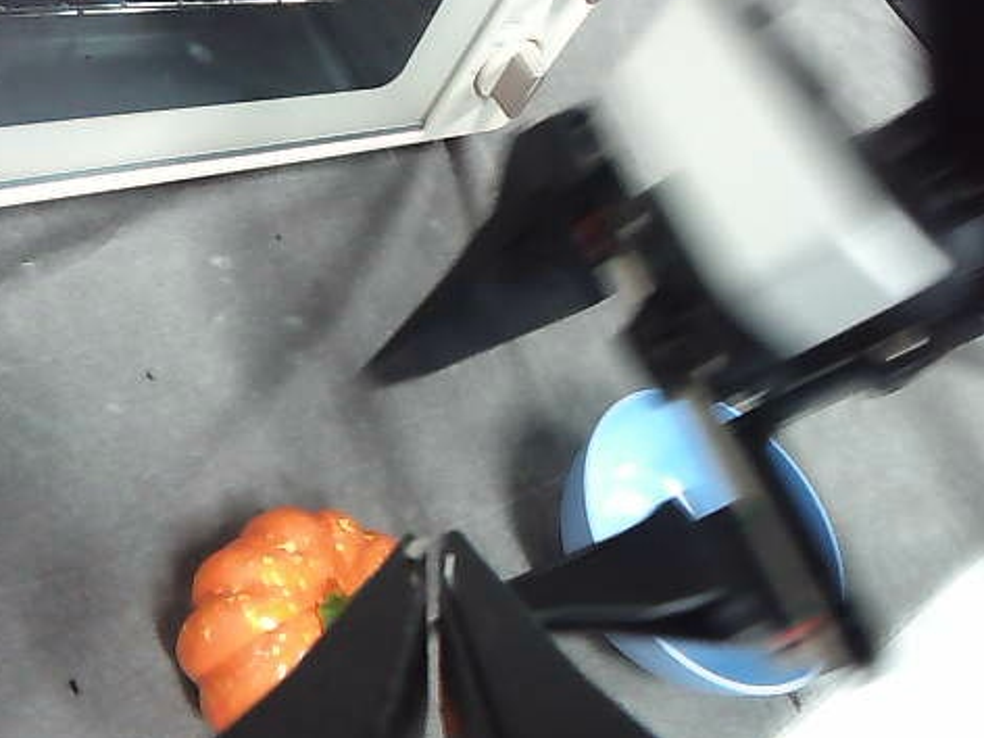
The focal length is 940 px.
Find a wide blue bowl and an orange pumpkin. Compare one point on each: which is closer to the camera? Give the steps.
Wide blue bowl: pixel (649, 453), depth ≈ 46.3 cm
Orange pumpkin: pixel (278, 584), depth ≈ 32.4 cm
Depths: 32.4 < 46.3
Answer: orange pumpkin
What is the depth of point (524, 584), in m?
0.265
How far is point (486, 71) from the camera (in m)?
0.468
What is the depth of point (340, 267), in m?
0.463
